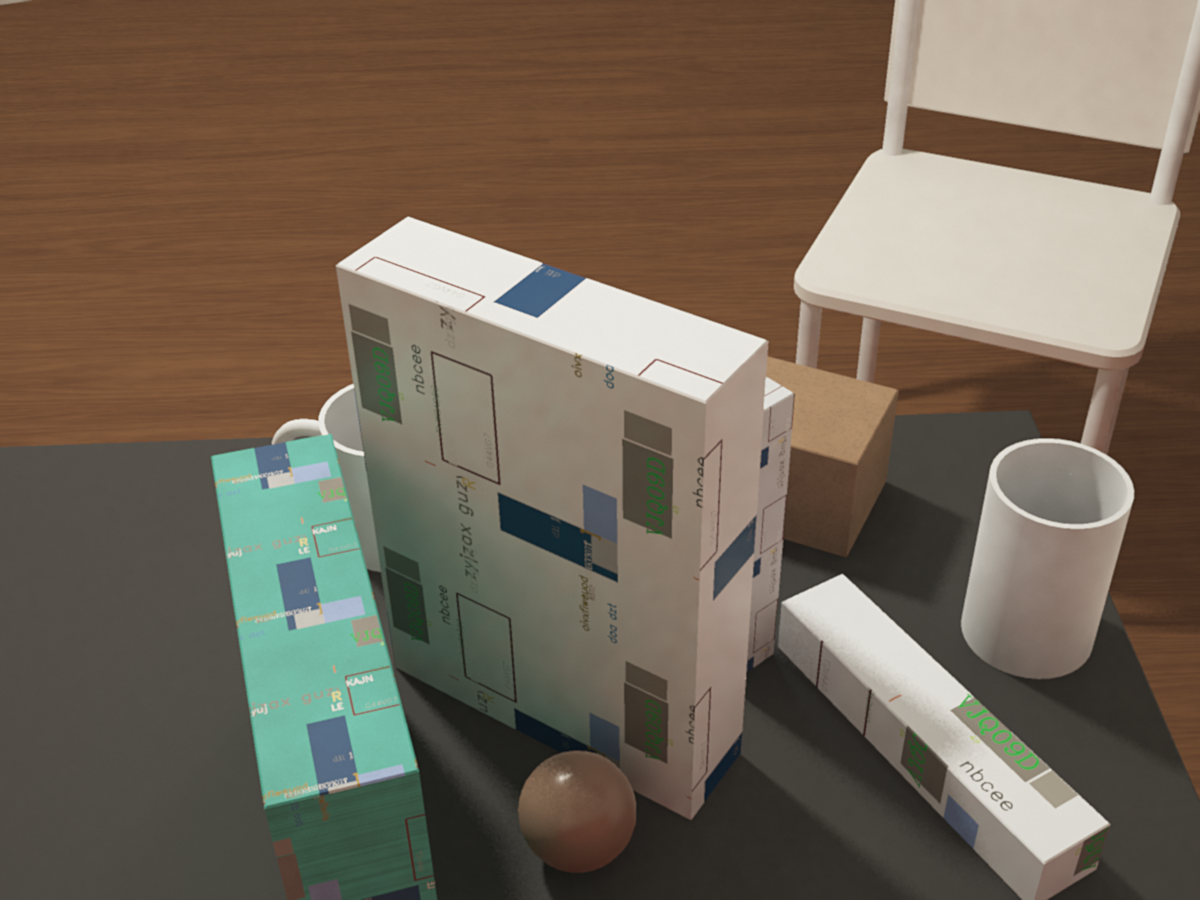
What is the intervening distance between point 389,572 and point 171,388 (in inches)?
73.61

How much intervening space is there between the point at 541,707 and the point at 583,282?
0.778 ft

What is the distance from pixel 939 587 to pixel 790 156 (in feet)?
7.847

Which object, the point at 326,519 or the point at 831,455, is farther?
the point at 831,455

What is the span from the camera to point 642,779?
0.750 meters

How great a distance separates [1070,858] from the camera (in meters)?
0.693

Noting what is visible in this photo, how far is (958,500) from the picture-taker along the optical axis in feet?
3.060

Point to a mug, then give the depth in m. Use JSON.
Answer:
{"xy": [1043, 562], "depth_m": 0.764}

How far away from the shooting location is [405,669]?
32.43 inches

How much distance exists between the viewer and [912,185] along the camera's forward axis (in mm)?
2107

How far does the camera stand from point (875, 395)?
898 mm

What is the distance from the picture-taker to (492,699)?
789mm

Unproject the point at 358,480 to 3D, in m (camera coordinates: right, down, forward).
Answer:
(-0.137, 0.017, 0.847)

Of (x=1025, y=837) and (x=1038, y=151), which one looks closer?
(x=1025, y=837)

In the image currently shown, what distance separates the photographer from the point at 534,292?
2.115ft

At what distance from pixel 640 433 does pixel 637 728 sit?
0.603ft

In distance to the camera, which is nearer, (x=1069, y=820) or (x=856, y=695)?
(x=1069, y=820)

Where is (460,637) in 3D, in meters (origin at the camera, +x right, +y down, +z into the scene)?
(-0.072, 0.097, 0.774)
